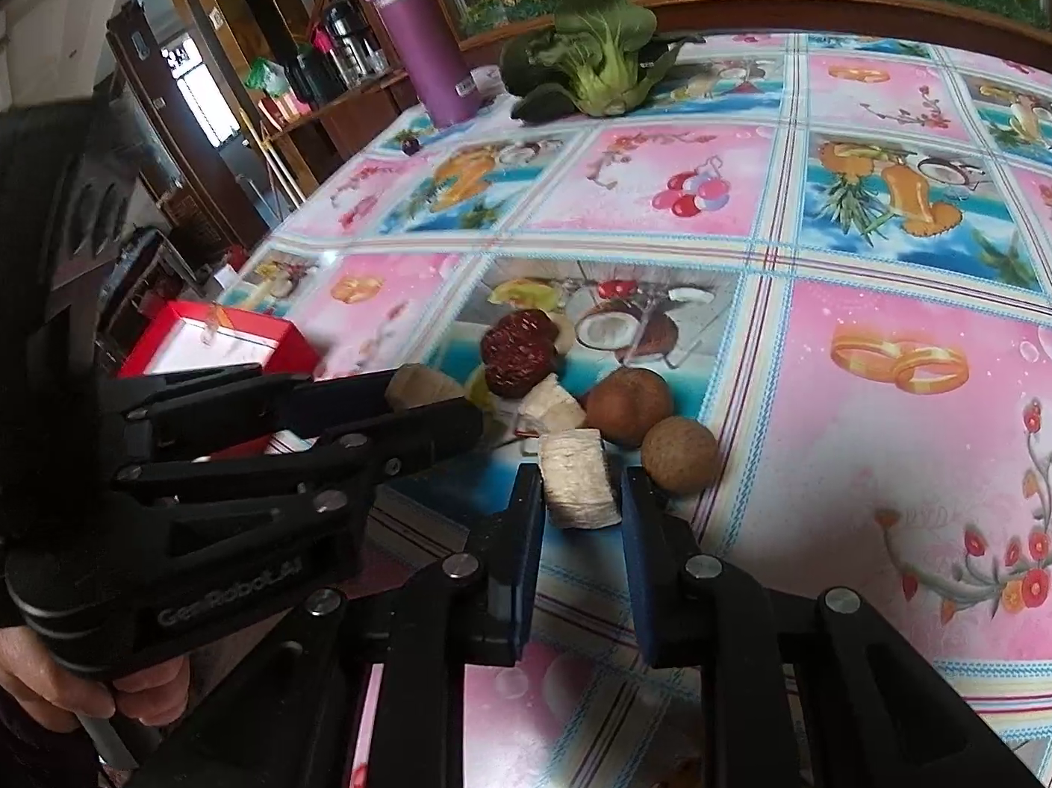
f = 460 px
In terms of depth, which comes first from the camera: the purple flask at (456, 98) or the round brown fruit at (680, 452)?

the round brown fruit

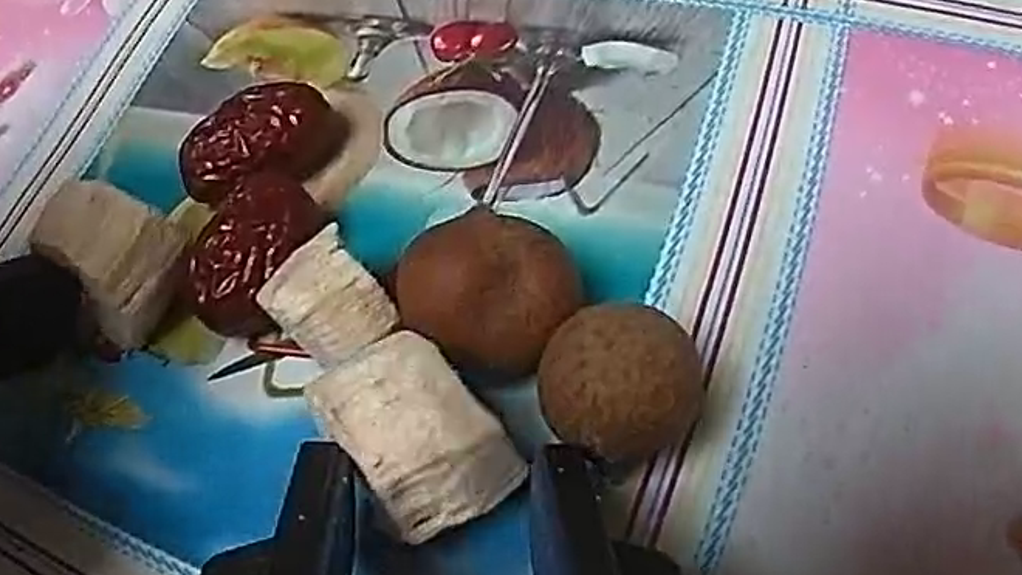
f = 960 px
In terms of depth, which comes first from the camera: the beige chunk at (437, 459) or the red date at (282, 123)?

the beige chunk

